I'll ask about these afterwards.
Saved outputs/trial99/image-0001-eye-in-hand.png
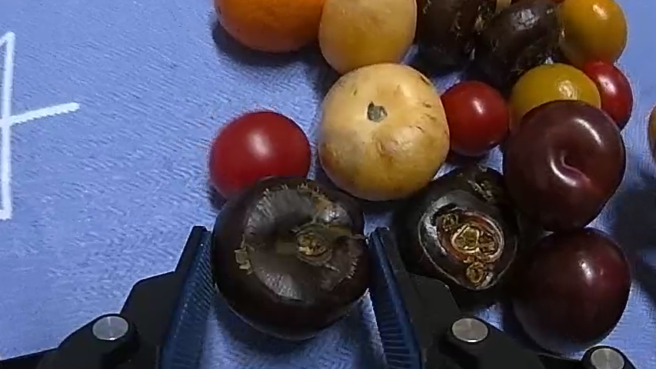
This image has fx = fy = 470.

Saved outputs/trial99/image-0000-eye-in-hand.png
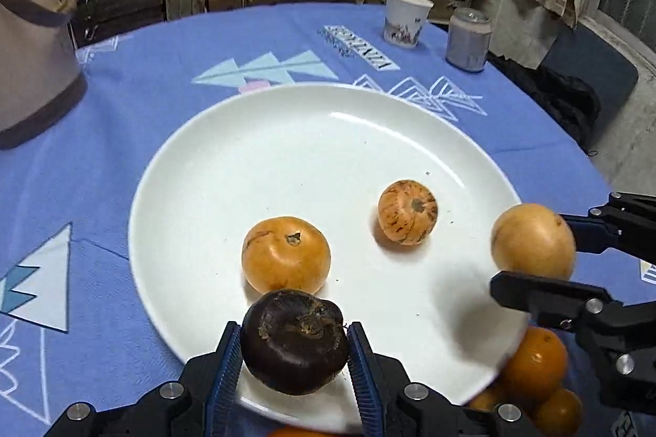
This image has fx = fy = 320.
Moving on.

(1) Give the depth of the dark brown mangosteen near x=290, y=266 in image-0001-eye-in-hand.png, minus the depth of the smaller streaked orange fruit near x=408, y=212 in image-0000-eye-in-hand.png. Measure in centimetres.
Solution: -7.0 centimeters
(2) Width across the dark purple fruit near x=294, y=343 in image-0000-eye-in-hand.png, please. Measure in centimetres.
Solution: 3.7 centimeters
